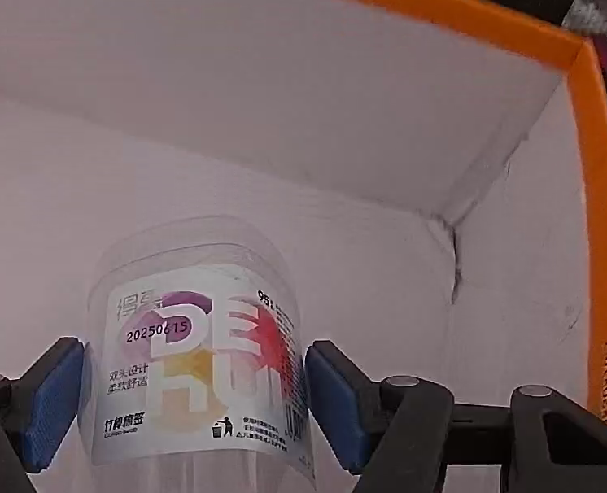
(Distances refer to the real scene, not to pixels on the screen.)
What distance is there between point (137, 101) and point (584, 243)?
0.526 feet

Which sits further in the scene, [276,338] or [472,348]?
[472,348]

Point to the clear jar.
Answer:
(194, 368)

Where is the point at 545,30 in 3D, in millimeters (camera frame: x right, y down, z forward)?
(70, -58, 153)

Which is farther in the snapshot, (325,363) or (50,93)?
(50,93)

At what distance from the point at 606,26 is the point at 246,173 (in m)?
0.157

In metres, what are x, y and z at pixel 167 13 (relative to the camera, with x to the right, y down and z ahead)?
(-0.040, -0.072, 0.175)

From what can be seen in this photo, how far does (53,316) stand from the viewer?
0.192m

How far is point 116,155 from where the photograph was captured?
227mm

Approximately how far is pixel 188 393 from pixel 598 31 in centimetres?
20.6

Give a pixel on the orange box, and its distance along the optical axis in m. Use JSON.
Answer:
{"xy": [596, 188], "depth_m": 0.137}

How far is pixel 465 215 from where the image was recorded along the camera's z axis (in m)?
0.229

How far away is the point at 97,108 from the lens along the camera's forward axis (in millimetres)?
223

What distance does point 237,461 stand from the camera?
10.0 centimetres

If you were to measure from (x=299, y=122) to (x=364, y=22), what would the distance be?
51 mm

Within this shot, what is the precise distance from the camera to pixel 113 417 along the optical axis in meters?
0.106

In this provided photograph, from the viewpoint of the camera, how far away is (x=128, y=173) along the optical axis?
22.4 centimetres

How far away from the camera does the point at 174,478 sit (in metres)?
0.096

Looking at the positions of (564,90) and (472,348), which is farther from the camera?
(472,348)
